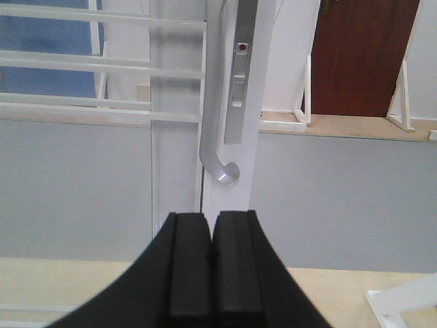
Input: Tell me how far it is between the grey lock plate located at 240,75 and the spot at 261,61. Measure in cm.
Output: 3.5
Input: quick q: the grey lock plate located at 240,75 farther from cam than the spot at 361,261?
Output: Nope
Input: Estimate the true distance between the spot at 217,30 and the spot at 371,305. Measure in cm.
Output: 119.8
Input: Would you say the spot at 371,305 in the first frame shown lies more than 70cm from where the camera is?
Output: Yep
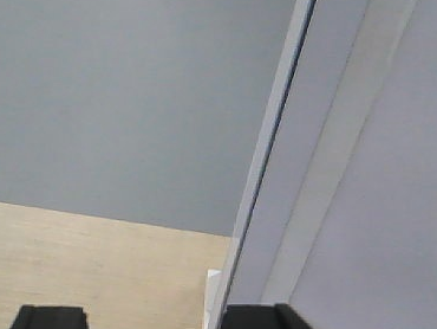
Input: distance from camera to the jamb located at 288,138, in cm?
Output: 44.5
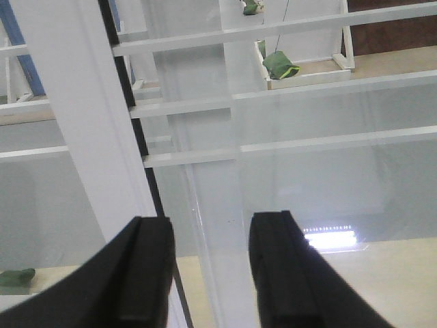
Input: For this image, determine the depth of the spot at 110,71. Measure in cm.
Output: 36.3
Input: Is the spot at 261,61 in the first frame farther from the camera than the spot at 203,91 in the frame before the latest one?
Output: Nope
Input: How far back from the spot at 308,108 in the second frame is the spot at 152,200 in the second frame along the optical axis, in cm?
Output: 107.1
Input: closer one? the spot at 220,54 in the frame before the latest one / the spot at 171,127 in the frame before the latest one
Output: spot at 171,127 in the frame before the latest one
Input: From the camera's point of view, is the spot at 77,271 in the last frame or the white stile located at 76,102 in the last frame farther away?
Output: white stile located at 76,102 in the last frame
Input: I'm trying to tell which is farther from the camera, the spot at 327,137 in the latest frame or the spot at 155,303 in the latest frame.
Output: spot at 327,137 in the latest frame
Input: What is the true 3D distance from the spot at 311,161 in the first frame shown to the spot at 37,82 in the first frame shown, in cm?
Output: 203.0
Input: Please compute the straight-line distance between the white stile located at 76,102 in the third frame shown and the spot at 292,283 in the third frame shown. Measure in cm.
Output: 33.7
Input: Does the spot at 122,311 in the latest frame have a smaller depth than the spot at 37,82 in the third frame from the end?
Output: Yep
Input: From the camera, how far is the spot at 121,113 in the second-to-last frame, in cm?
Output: 174.9
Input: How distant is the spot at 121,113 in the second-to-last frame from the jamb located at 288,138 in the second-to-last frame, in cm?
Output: 135.5
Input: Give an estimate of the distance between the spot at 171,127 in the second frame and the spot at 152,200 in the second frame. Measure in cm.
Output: 31.0
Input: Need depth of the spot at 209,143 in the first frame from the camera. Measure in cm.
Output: 47.5
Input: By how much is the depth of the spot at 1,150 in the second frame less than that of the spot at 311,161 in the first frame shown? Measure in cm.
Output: 76.0
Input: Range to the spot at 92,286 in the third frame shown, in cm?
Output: 7.5
